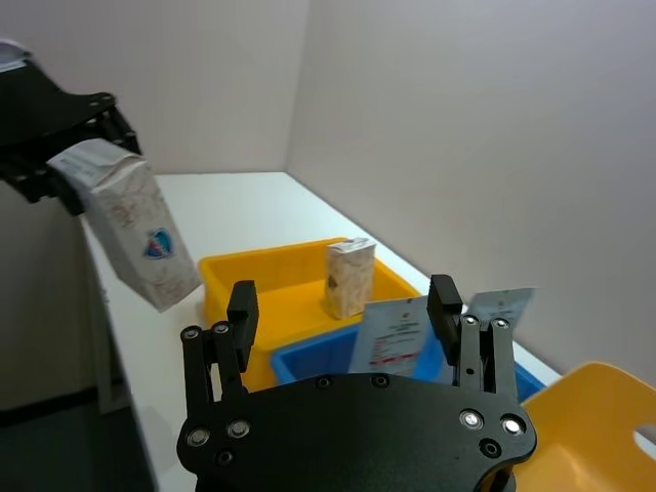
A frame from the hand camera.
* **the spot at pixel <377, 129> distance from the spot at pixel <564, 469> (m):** 0.602
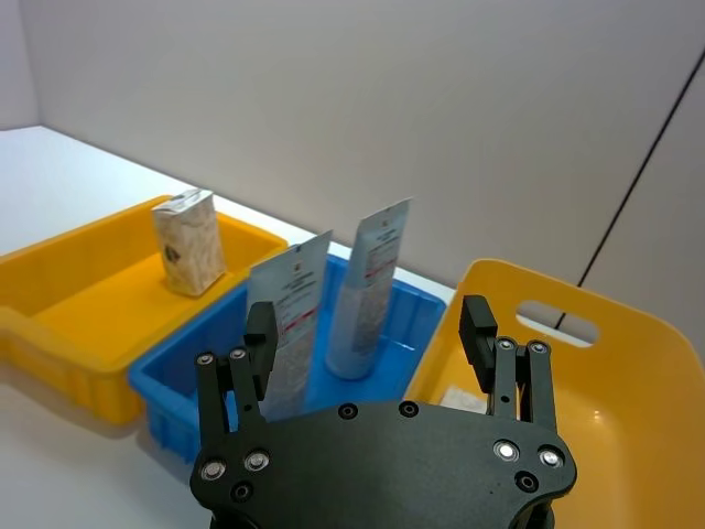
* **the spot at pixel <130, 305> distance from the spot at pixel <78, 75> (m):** 0.517
